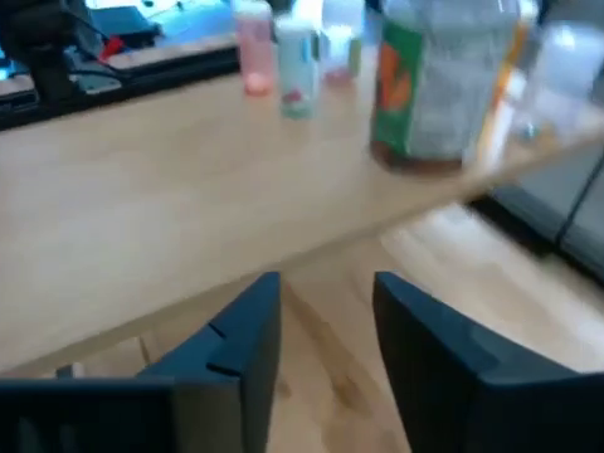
the surface at <468, 301> distance from viewpoint ... 349 mm
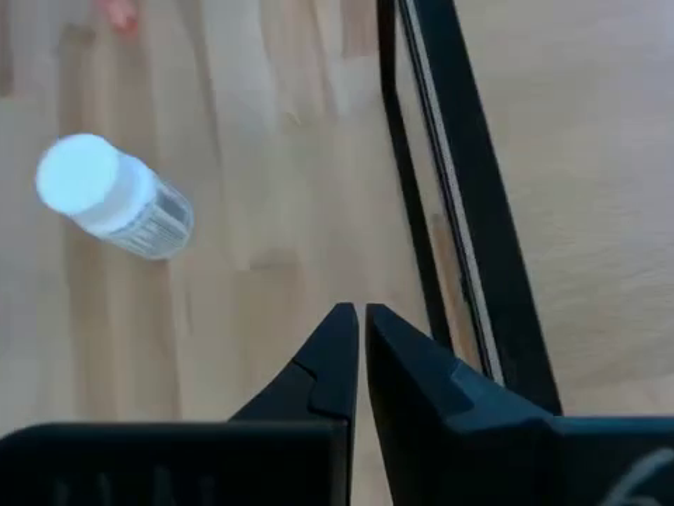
the surface at <236, 279> distance from viewpoint ... 302 mm
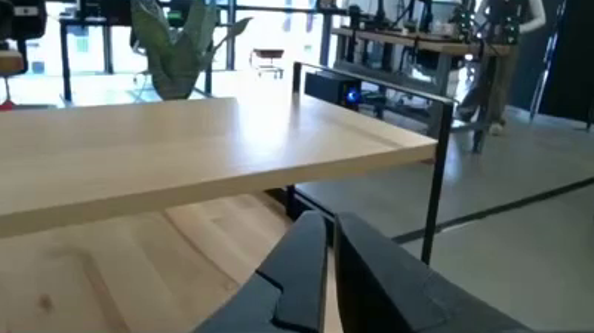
the surface at <495, 287> distance from viewpoint ... 1921 mm
